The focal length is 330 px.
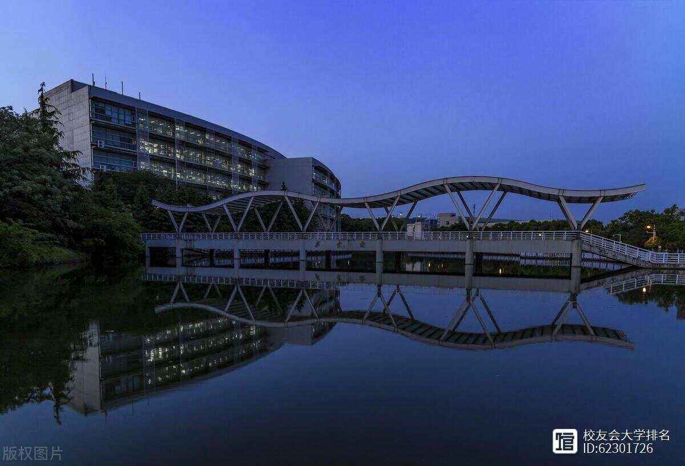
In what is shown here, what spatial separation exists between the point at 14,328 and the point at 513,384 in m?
14.1

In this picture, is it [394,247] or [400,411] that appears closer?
[400,411]

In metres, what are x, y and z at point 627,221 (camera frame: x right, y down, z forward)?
(50.94, -2.15, 59.88)

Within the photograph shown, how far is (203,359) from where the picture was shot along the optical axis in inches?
313

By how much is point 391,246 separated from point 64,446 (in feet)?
91.7

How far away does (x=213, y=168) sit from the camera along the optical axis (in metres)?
70.9

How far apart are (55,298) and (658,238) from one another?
67.9m

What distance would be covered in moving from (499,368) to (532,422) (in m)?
2.33

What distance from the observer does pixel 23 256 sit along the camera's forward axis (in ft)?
88.5

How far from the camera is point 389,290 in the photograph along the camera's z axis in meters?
18.9

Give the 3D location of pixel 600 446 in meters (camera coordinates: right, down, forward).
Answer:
(3.72, 3.08, 4.83)

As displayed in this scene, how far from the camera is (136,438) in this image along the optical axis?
486 centimetres

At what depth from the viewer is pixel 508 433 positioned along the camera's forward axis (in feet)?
16.3

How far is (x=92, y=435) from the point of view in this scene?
495 centimetres

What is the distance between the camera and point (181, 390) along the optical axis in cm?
644

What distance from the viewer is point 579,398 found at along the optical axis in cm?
614

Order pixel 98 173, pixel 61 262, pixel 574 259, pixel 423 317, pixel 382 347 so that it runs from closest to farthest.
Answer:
pixel 382 347 < pixel 423 317 < pixel 574 259 < pixel 61 262 < pixel 98 173

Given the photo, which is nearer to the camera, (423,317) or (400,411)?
(400,411)

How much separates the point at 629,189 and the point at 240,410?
3366cm

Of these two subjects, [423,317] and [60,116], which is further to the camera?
[60,116]

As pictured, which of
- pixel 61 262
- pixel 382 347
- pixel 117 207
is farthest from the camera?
pixel 117 207

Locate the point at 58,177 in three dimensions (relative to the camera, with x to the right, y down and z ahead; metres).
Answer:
(-27.00, -5.32, 31.80)

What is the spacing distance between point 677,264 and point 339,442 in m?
40.3
